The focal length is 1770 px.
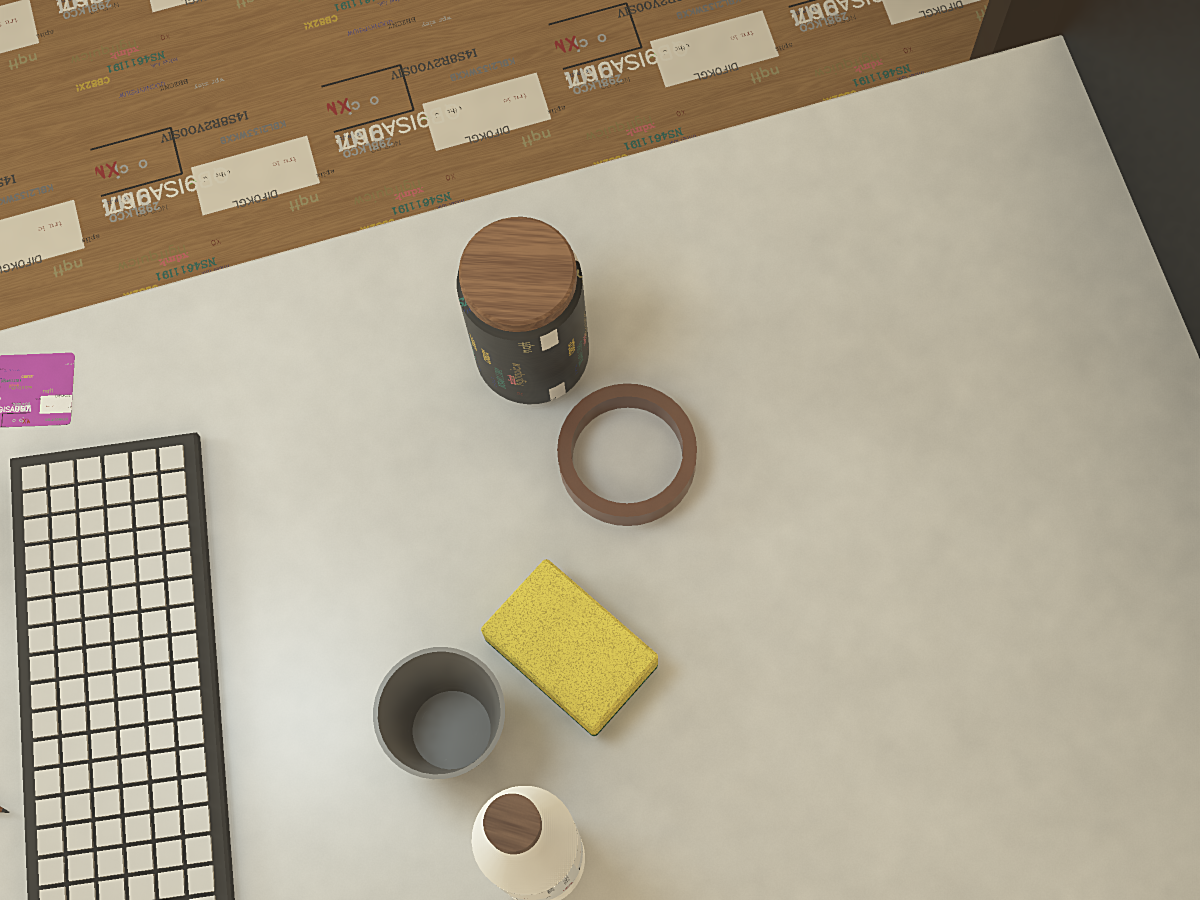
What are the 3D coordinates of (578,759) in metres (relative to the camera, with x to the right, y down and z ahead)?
(-0.014, 0.203, 1.164)

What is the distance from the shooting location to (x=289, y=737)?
117.3cm

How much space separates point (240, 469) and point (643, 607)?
0.971 feet

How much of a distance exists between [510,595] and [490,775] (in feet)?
0.397

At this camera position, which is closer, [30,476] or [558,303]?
[558,303]

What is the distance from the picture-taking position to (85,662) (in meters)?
1.178

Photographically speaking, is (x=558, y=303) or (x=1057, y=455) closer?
(x=558, y=303)

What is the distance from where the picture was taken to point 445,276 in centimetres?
126.9

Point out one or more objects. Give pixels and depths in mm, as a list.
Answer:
- jar [524,309]: 1099 mm
- sponge [570,647]: 1153 mm

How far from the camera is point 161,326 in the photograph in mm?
1264

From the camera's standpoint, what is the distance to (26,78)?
93.10 inches

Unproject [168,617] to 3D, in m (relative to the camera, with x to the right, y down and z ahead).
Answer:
(-0.289, 0.112, 1.186)

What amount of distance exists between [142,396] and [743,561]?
43.7 centimetres

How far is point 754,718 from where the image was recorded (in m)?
1.168

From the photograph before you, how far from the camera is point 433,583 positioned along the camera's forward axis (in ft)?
3.943

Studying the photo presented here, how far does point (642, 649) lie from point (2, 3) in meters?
1.673

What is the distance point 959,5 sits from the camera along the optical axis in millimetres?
2358

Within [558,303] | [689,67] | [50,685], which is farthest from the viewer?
[689,67]
